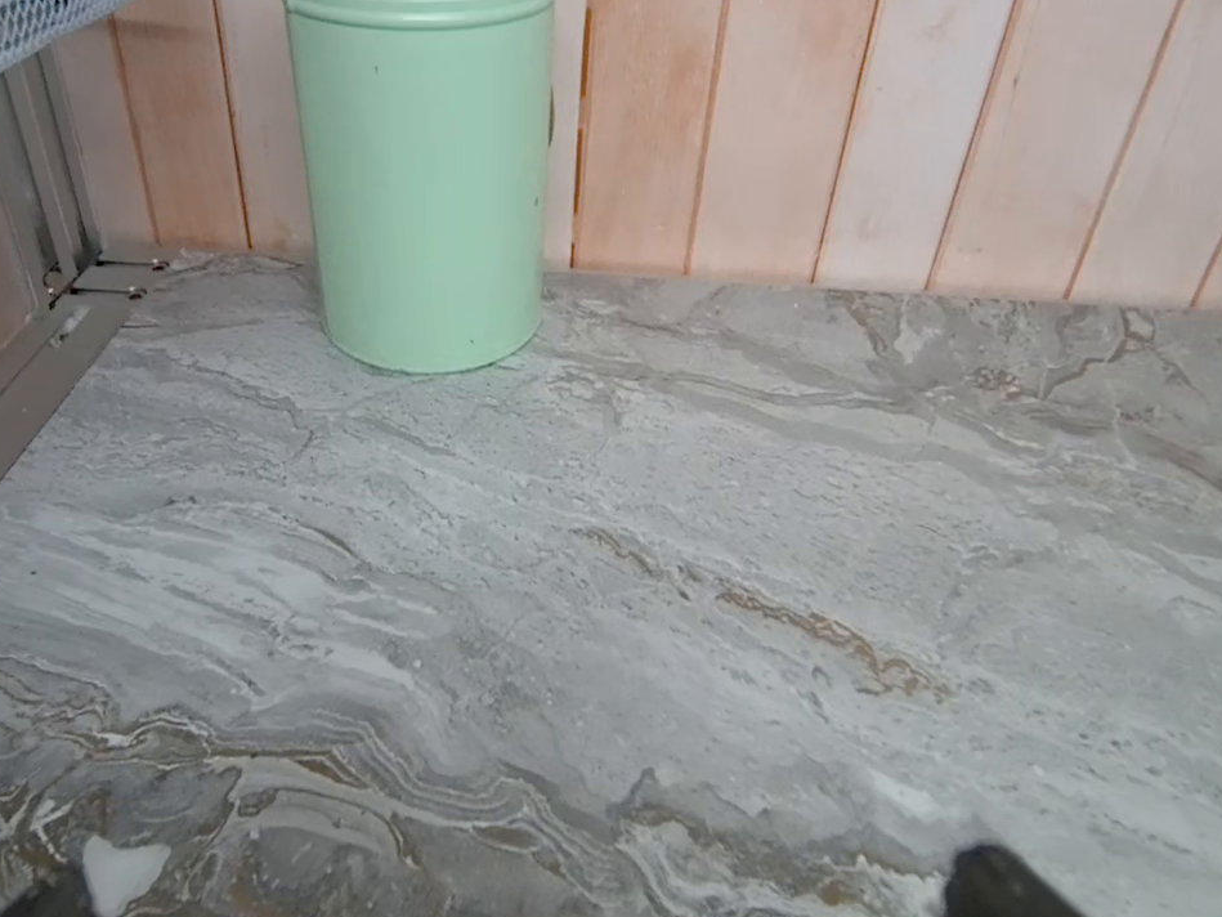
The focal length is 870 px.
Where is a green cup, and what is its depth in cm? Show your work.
Position in the image: (419, 141)
Opposite edges: (301, 137), (550, 137)
Apparent size = 550 - 301 = 249 px
Physical size ≈ 9.9 cm
Distance from the camera = focal length · physical size / apparent size = 870 · 9.9 / 249 = 34.6 cm
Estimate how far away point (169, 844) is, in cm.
21.6
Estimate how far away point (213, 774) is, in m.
0.231
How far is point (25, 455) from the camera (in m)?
0.334
